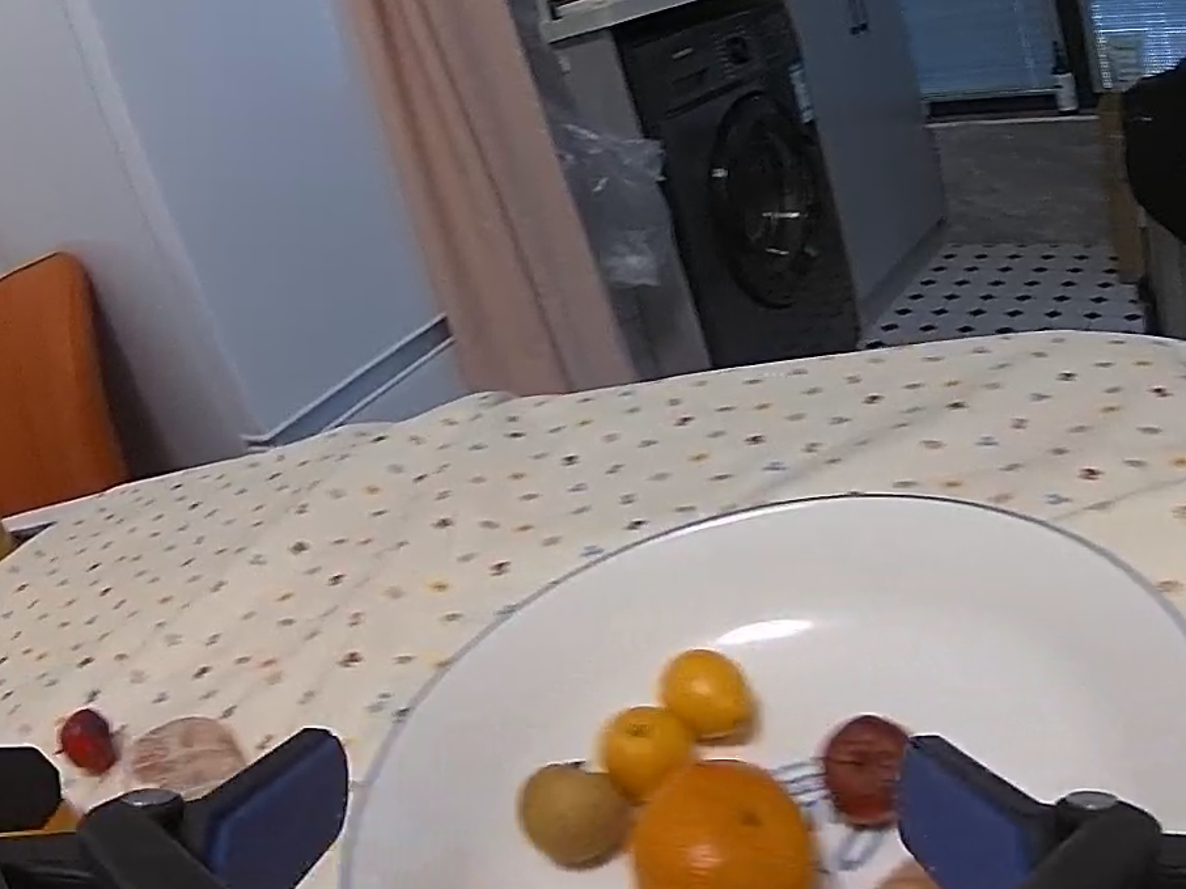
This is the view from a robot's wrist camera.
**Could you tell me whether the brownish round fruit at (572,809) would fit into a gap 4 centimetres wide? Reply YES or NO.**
YES.

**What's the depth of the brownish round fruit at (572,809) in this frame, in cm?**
23.1

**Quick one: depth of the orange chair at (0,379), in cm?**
110.9

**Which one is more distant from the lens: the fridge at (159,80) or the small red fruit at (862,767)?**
fridge

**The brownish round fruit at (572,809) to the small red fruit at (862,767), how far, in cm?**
7.1

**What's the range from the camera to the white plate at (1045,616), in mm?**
235

